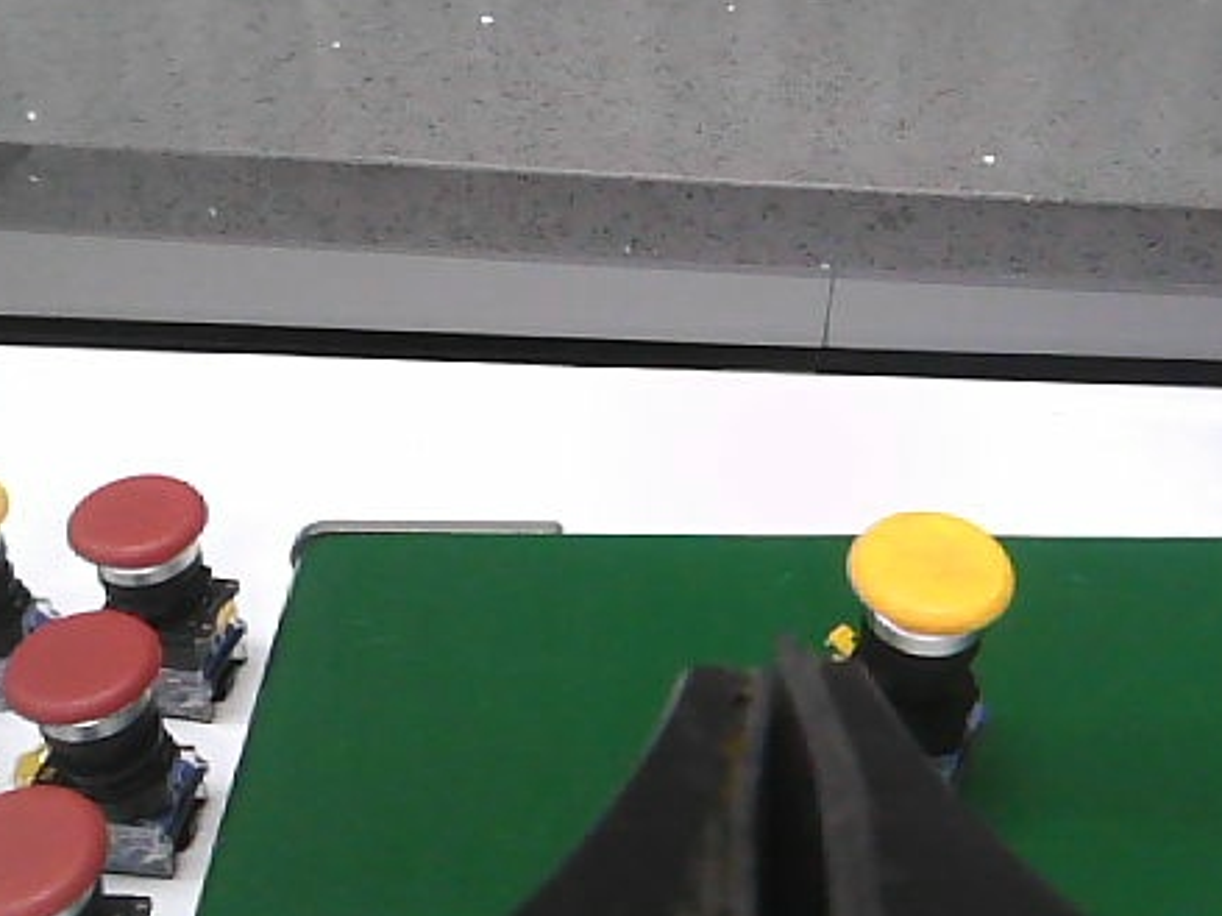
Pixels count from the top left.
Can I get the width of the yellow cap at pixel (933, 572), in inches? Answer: Around 1.5 in, I'd say.
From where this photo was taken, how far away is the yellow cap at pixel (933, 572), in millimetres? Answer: 312 mm or so.
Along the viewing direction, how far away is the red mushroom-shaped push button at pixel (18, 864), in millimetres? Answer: It's roughly 312 mm from the lens.
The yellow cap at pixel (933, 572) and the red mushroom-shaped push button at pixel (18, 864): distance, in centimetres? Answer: About 21.8 cm, straight-line.
